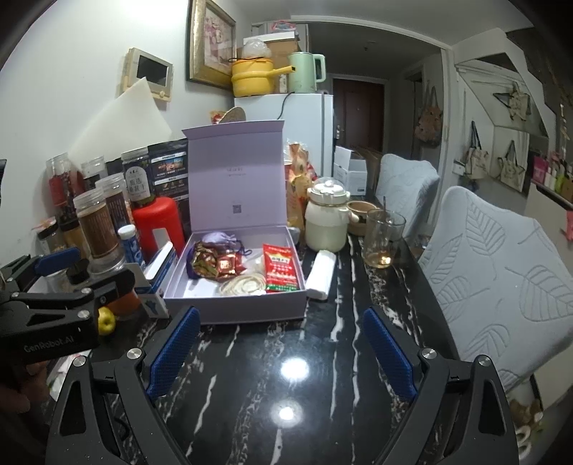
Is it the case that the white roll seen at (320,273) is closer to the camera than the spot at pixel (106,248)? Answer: No.
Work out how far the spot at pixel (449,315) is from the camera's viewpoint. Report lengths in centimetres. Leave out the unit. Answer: 34.1
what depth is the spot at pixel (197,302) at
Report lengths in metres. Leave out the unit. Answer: 0.299
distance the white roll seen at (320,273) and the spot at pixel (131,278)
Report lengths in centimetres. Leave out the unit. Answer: 32.8
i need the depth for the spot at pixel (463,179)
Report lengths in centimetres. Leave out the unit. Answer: 141.4
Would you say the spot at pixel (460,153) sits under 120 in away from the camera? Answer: Yes.
